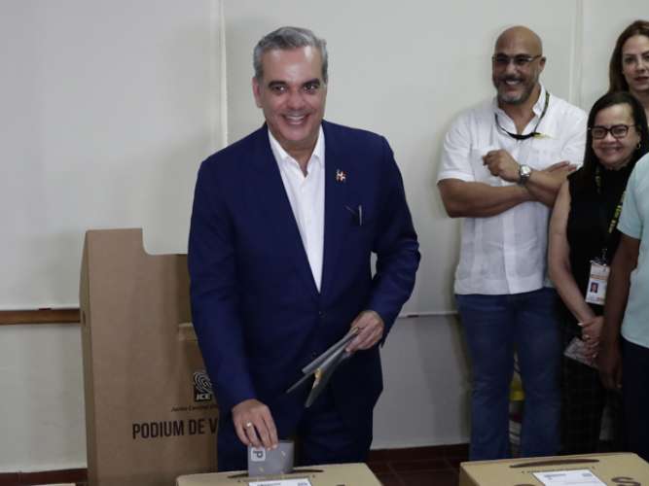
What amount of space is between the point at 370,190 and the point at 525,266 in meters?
0.97

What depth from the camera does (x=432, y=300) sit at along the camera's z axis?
322 centimetres

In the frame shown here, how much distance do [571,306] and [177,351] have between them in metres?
1.22

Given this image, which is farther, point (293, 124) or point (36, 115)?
point (36, 115)

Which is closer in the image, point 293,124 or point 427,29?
point 293,124

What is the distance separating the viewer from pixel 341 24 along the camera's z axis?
299cm

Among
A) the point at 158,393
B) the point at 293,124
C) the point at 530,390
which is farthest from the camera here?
the point at 530,390

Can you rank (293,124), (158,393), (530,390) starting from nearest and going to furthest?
(293,124)
(158,393)
(530,390)

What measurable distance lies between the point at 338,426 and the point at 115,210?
139 cm

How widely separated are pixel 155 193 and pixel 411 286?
4.27 feet

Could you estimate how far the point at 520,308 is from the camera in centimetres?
273

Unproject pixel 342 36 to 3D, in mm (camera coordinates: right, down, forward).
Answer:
(69, -773, 2995)

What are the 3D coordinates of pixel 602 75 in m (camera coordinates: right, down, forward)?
(1.11, -0.67, 3.21)

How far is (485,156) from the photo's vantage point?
106 inches

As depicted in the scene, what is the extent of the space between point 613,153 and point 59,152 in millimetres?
1866

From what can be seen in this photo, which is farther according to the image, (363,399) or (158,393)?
(158,393)

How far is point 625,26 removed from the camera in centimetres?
322

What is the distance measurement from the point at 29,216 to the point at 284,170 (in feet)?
4.48

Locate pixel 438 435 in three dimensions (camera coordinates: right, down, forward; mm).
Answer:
(475, 806, 3347)

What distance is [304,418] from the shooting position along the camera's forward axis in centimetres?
190

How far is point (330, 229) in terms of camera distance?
185 cm

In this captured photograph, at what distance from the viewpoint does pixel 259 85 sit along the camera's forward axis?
1834 mm

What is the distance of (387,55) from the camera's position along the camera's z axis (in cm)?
304
